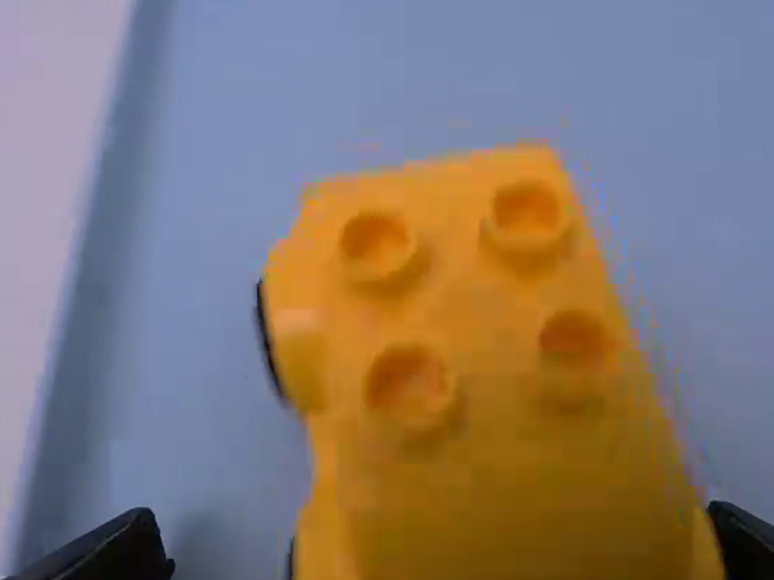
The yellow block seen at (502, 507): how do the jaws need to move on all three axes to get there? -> right by 0.3in, then up by 1.2in, then back by 1.0in
